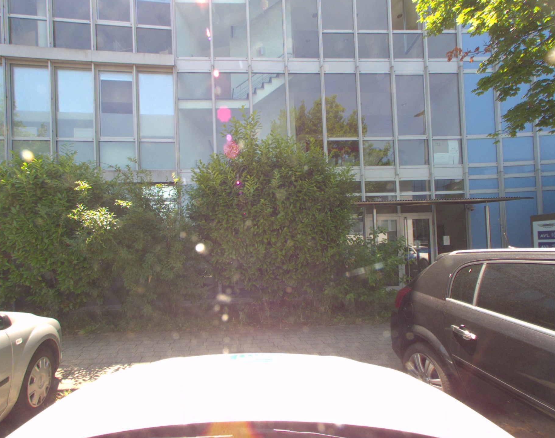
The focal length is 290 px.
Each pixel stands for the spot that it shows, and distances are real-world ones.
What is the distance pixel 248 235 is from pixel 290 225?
79 cm

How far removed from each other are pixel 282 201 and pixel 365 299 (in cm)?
231

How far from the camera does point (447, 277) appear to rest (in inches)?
98.6

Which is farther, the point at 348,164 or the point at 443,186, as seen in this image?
the point at 443,186

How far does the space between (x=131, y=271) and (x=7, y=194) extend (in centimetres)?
239

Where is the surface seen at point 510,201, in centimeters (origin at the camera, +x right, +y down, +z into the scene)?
(781, -55, 1090)

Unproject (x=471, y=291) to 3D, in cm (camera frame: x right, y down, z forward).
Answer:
(141, 53, 229)

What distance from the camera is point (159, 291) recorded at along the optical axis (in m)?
4.95

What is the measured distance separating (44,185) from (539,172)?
14.3 m

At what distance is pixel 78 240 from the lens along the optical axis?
15.7ft

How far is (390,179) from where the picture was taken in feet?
34.0

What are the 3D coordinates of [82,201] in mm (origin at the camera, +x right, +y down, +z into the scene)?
(-3543, -322, 5029)

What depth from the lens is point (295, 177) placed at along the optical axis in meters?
5.28

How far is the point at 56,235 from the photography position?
4427 mm

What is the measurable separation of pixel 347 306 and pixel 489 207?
779 centimetres

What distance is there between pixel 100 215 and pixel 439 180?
35.9ft

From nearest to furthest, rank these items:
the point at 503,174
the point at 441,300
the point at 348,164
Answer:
1. the point at 441,300
2. the point at 348,164
3. the point at 503,174

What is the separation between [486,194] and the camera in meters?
10.8

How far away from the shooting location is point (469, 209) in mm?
10636

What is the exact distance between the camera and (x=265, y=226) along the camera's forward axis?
516cm

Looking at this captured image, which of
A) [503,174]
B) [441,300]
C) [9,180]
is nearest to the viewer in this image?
[441,300]

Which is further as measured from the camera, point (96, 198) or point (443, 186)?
point (443, 186)

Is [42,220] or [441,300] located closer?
[441,300]
